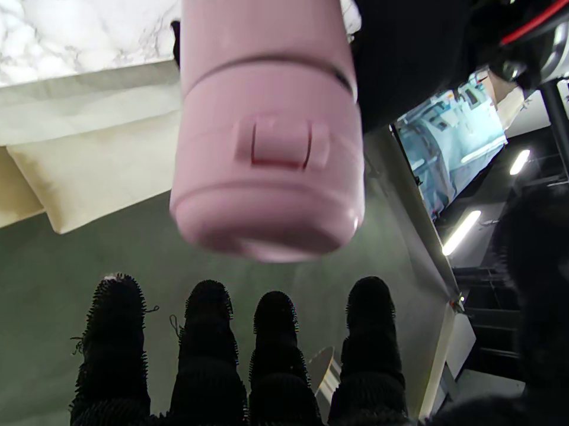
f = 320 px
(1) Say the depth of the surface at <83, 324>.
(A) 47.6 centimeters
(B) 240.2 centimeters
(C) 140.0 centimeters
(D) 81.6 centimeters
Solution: (A)
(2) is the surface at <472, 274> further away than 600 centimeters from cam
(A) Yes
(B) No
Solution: (B)
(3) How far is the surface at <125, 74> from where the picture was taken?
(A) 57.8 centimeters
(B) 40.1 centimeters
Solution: (A)
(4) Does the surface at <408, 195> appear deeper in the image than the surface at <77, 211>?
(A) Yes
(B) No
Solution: (A)
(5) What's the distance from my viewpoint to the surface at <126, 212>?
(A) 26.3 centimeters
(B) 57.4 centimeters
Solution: (B)
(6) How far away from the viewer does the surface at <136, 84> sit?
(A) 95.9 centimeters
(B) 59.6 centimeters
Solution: (B)
